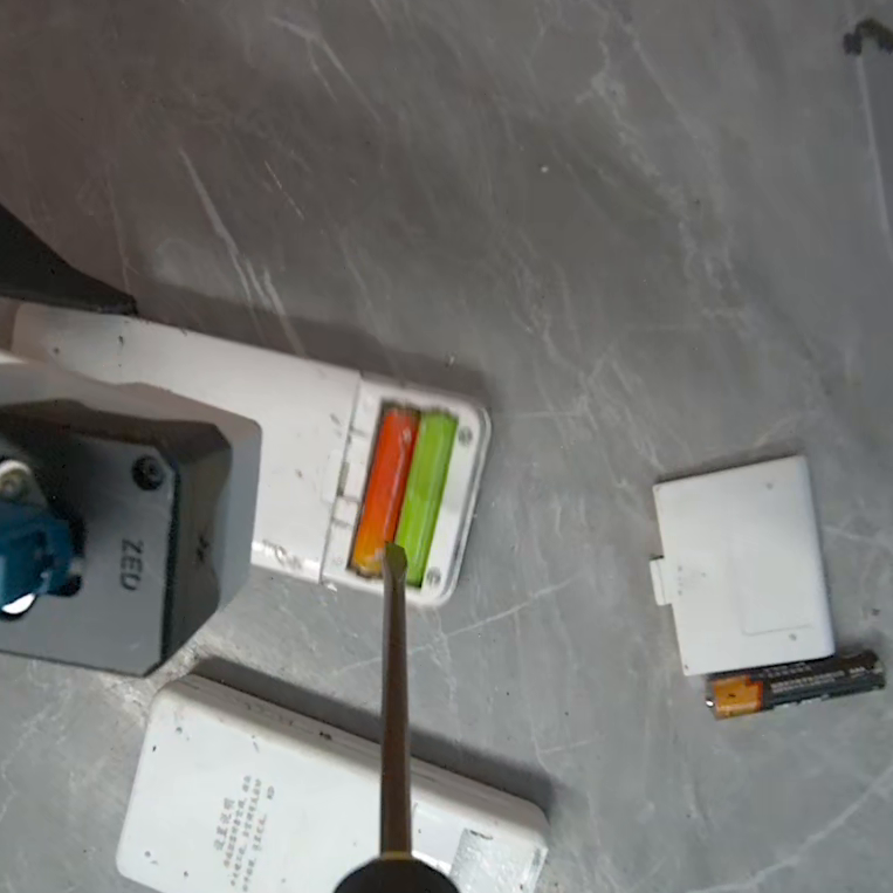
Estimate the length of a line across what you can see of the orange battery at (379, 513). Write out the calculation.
Real size ~ 4.4 cm
Endpoints: (366, 576), (402, 409)
Apparent size = sqrt((402 - 366)**2 + (576 - 409)**2) = 171 px
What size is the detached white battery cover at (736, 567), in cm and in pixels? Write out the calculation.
Real size ~ 4.9 cm
Endpoints: (721, 471), (753, 666)
Apparent size = sqrt((753 - 721)**2 + (666 - 471)**2) = 198 px
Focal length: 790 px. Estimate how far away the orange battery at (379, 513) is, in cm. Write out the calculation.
Distance = focal length * real size / apparent size = 790 * 4.4 / 171 = 20.3 cm
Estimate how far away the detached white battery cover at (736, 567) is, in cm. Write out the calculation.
Distance = focal length * real size / apparent size = 790 * 4.9 / 198 = 19.6 cm
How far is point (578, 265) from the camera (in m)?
0.211
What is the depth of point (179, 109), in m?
0.225
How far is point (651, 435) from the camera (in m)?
0.214
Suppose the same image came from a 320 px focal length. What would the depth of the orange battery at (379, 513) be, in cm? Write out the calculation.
Distance = focal length * real size / apparent size = 320 * 4.4 / 171 = 8.2 cm
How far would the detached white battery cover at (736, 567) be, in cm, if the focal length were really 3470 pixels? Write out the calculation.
Distance = focal length * real size / apparent size = 3470 * 4.9 / 198 = 85.9 cm
